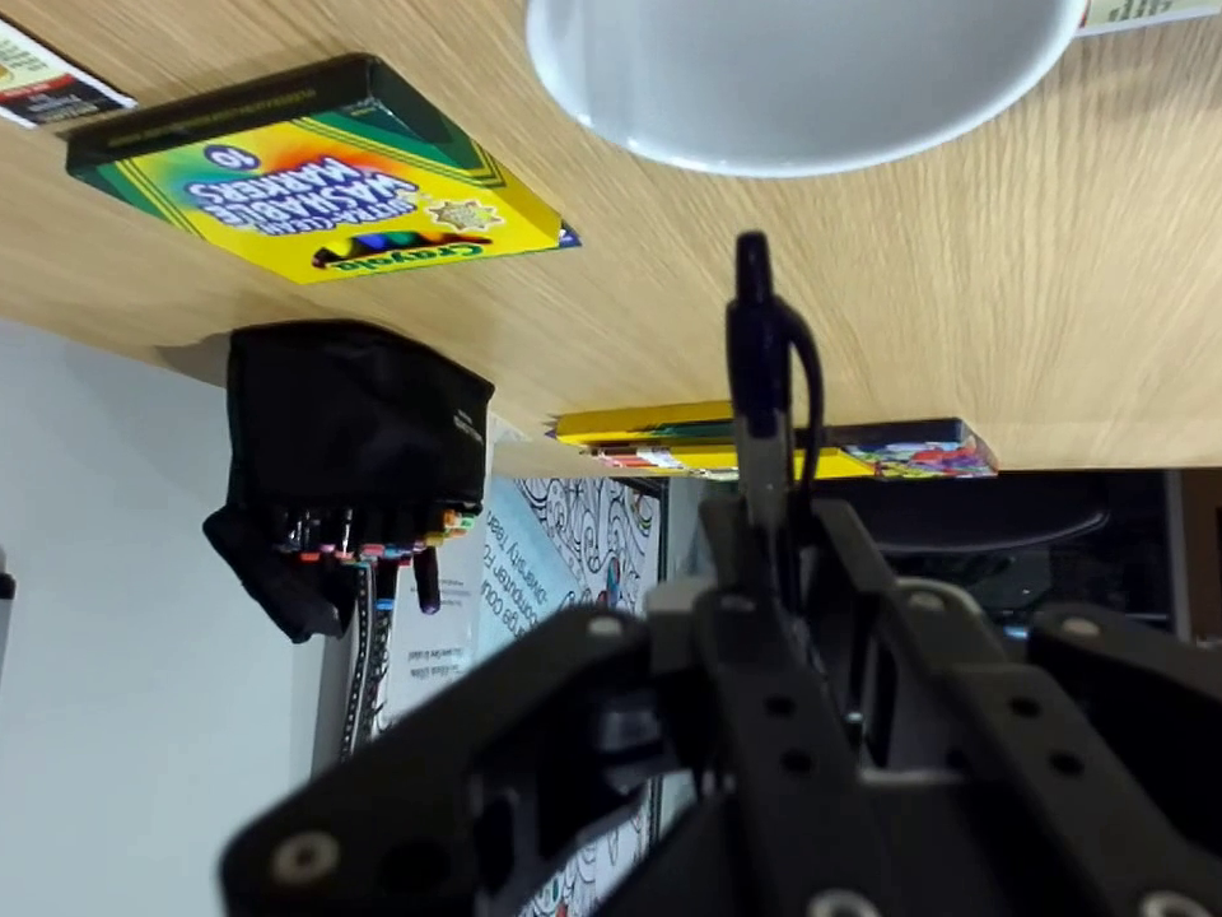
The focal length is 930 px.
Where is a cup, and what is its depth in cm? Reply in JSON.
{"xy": [800, 89], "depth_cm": 19.9}
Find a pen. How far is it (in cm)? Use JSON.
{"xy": [760, 371], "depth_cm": 14.4}
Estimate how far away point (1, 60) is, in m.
0.33
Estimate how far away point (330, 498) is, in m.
0.63
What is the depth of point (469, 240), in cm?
43.8
